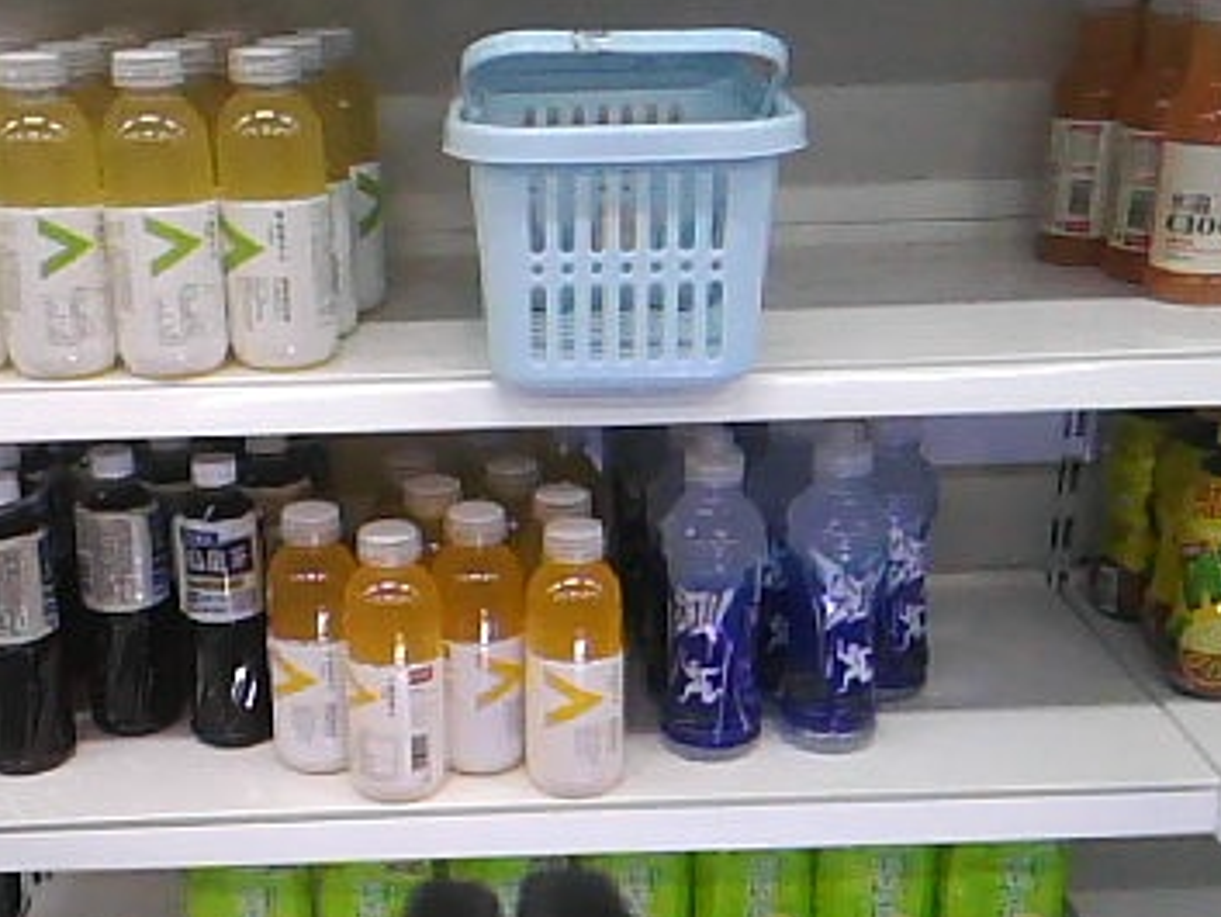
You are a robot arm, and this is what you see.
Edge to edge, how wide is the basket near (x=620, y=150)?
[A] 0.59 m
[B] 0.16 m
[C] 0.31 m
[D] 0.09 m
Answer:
[B]
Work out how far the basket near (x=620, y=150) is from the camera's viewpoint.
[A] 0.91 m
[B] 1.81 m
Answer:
[A]
